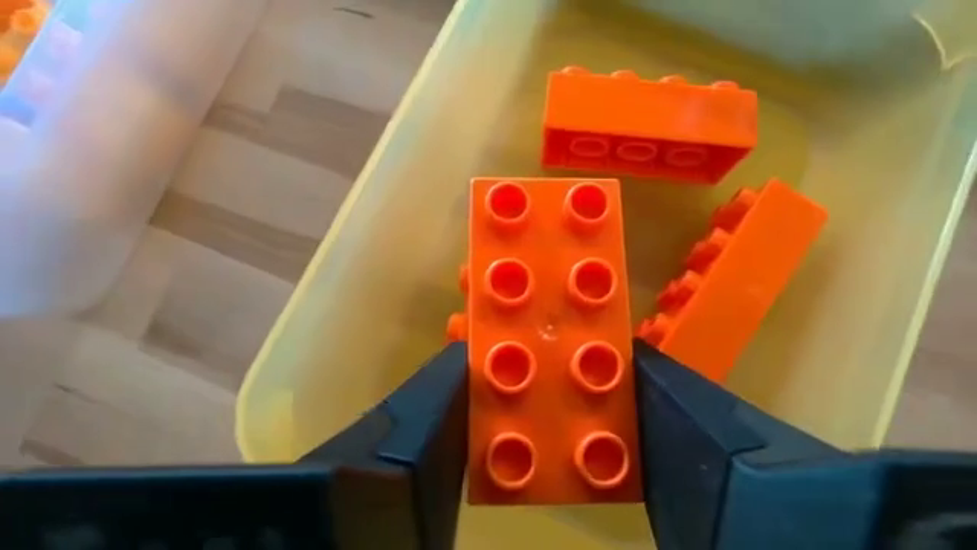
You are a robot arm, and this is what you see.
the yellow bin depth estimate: 6 inches
